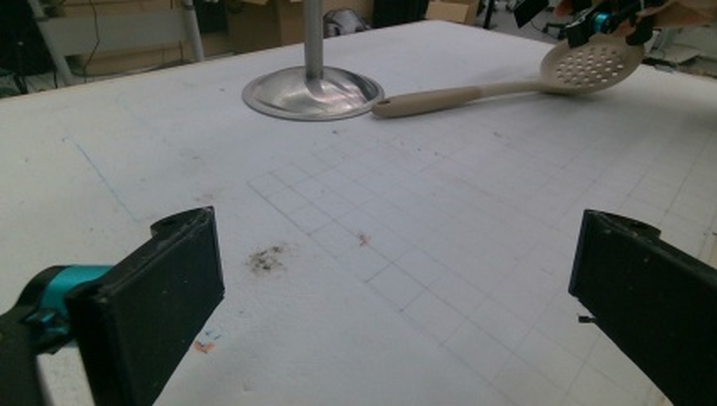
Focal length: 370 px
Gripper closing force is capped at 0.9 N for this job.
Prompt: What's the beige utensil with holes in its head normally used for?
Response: lifting and draining food while cooking

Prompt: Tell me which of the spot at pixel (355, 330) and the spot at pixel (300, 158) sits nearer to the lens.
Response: The spot at pixel (355, 330).

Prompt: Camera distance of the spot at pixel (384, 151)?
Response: 30.2 cm.

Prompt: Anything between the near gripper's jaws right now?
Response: no, they're open and empty

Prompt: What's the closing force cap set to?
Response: The closing force is capped at 0.9 N.

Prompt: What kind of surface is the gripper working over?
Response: white tabletop with grid lines drawn on it

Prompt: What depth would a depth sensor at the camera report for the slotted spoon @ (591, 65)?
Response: 41.3 cm.

